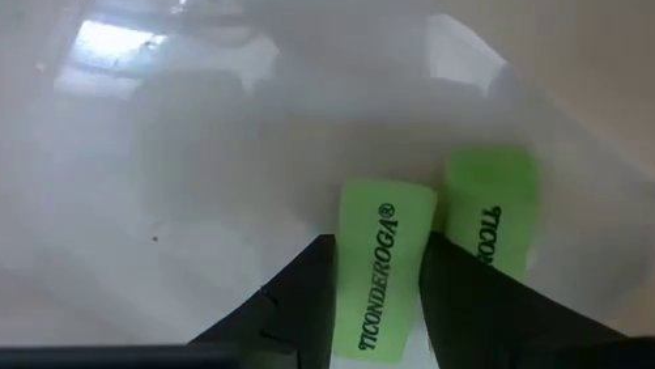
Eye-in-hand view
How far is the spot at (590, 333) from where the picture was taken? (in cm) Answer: 6.0 cm
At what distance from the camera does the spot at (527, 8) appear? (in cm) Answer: 9.9 cm
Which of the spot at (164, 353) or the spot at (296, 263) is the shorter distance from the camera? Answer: The spot at (164, 353)
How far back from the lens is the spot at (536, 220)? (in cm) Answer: 10.6 cm
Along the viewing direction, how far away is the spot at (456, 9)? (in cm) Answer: 10.3 cm
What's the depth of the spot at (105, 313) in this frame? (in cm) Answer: 13.9 cm
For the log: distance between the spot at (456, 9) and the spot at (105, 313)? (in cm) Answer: 13.7 cm
